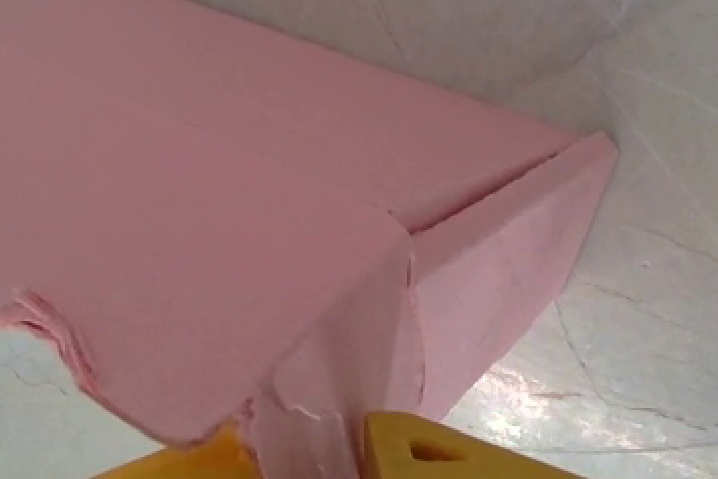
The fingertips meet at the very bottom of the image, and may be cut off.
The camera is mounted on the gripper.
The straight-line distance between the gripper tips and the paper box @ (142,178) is 4.0 cm.
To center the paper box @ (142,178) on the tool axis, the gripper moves 2.3 cm left and 2.7 cm up.
